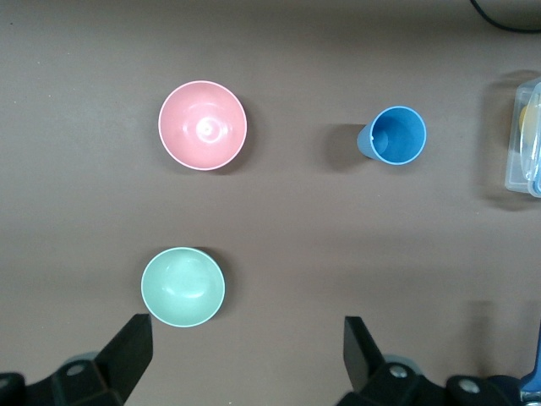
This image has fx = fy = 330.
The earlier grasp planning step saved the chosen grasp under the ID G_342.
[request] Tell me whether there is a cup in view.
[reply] Yes, there is.
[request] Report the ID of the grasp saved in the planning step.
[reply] The saved grasp ID is G_342.
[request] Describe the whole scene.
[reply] A pink bowl, a mint green bowl and a blue cup sit spread out on a plain grey surface, with a clear container with blue trim partly visible at the right edge. Black gripper fingers reach in from the bottom, and a bit of dark cable shows in the top right corner.
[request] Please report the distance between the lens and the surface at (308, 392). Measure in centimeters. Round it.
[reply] 62
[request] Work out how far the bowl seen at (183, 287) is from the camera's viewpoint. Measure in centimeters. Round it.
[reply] 58
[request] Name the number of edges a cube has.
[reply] Twelve edges
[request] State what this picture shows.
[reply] It shows a robot gripper's view of a plain grey surface with two bowls, a blue cup and part of a clear plastic container.
